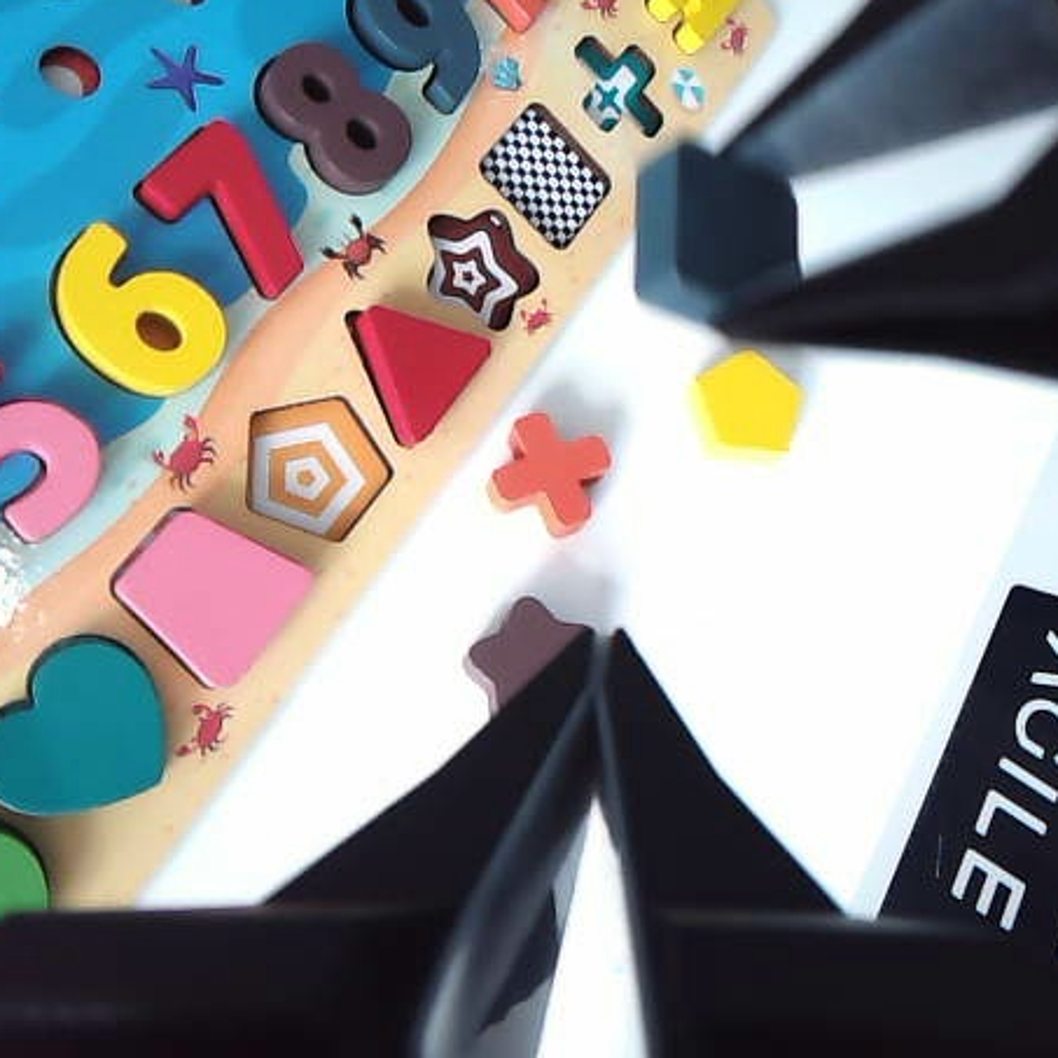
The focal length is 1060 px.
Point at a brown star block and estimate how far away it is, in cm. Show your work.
Location: (519, 645)
Edges: (478, 683), (555, 615)
Span in pixels = sqrt((555 - 478)^2 + (683 - 615)^2) = 103 px
Physical span ≈ 2.9 cm
Depth = focal length * physical span / span in pixels = 1060 * 2.9 / 103 = 29.8 cm
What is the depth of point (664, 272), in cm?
19.2
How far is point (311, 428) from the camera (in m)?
0.29
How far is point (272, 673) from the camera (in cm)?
27.5
